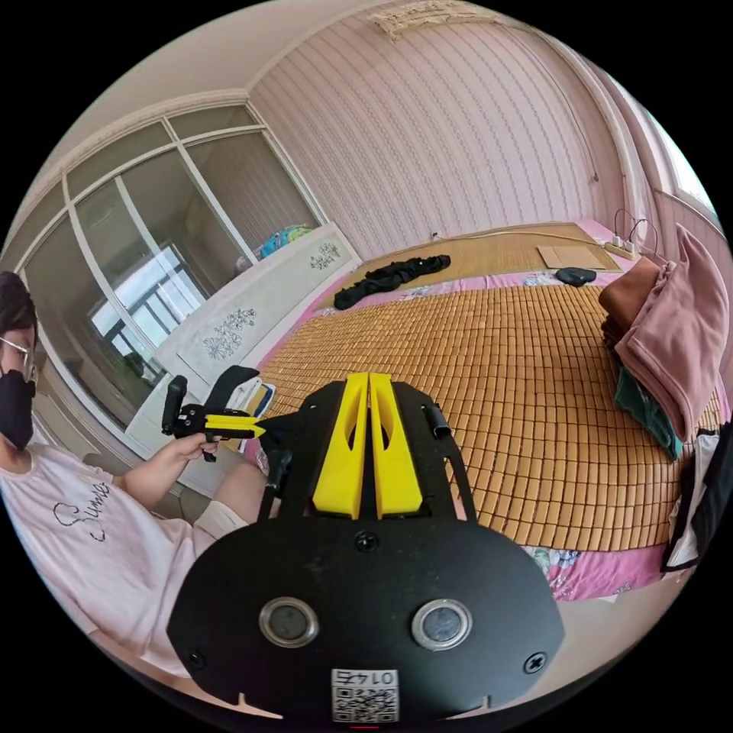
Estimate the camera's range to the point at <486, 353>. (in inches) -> 24.0 inches
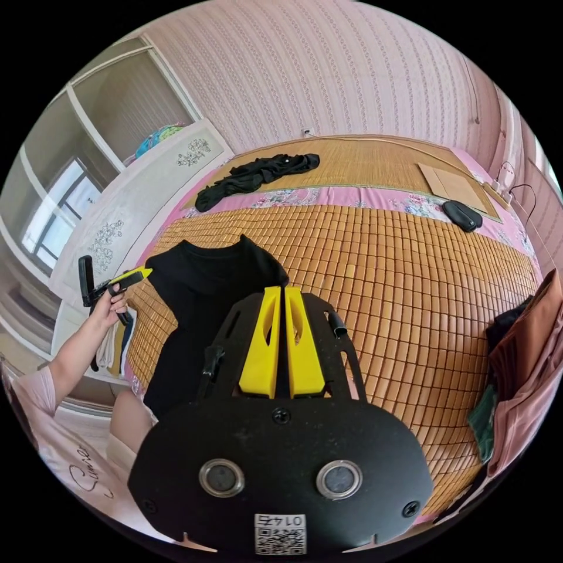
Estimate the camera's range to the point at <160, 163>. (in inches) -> 36.3 inches
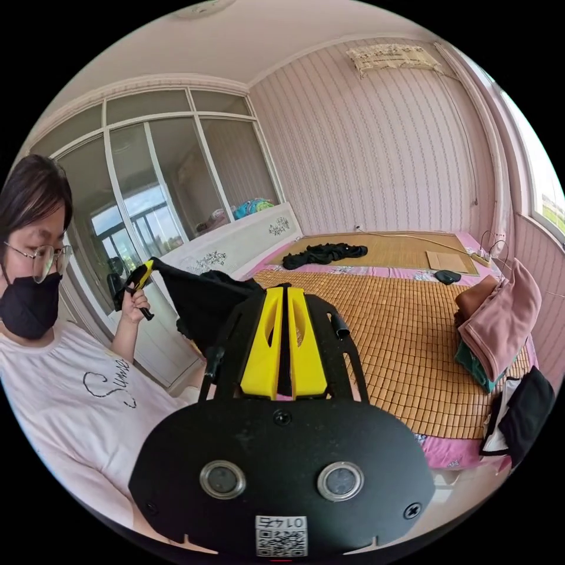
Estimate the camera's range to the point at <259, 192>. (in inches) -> 98.7 inches
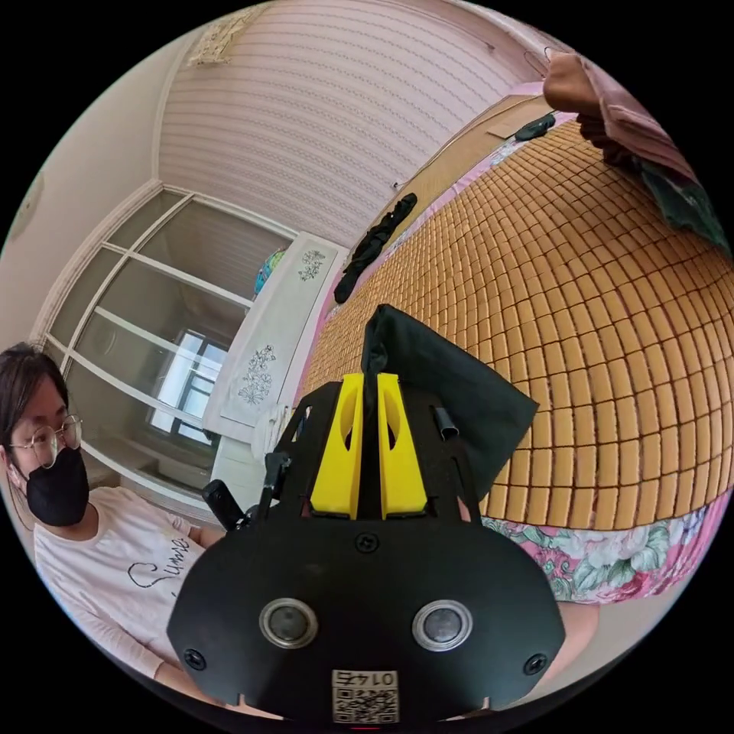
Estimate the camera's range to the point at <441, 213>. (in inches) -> 24.9 inches
